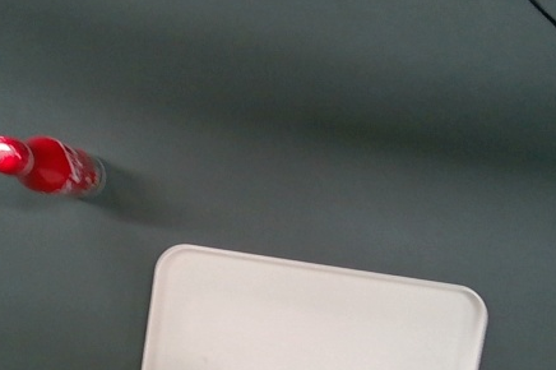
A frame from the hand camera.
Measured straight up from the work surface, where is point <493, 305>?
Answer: 0.0 in
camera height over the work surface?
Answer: 22.0 in
